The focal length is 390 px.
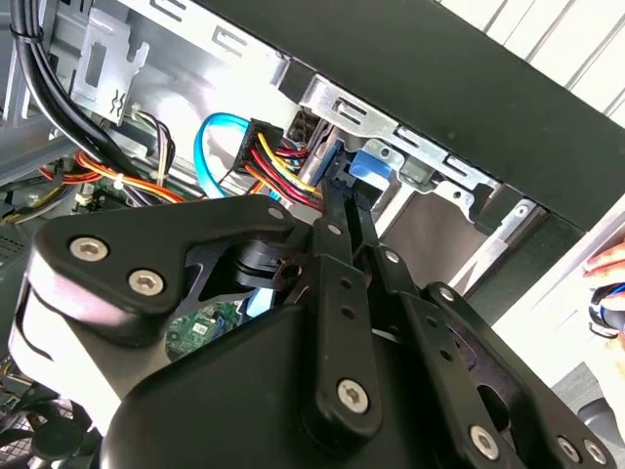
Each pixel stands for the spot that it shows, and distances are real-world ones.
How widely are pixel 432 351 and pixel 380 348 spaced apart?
0.012 meters

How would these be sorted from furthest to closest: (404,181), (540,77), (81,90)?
(81,90) > (404,181) > (540,77)

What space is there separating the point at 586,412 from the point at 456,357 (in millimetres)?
682

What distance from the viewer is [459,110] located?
0.130 meters

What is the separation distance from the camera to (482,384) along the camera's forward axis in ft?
0.327

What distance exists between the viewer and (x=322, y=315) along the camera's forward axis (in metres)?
0.080

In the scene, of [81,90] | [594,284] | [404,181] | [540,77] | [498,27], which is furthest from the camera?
[594,284]

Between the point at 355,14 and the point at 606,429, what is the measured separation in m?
0.731

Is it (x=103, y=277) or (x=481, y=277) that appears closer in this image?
(x=103, y=277)

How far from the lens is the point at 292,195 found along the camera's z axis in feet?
0.571

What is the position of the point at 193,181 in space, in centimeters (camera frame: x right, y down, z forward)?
(-10.1, -4.4, 33.0)

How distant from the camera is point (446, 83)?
0.126 m

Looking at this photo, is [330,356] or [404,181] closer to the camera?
[330,356]

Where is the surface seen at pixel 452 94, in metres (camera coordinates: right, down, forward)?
(0.047, -0.046, 0.128)

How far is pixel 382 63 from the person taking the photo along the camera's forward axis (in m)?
0.125

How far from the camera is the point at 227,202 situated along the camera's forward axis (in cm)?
10.7

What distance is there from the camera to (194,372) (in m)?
0.063

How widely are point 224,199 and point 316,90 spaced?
0.055 meters

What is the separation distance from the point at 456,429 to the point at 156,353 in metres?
0.055

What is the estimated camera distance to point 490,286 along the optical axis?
16.3 centimetres

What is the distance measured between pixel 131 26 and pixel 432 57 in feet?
0.634

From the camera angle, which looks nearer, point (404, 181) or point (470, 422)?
point (470, 422)

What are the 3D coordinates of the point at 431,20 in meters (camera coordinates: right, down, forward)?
(0.037, -0.066, 0.118)
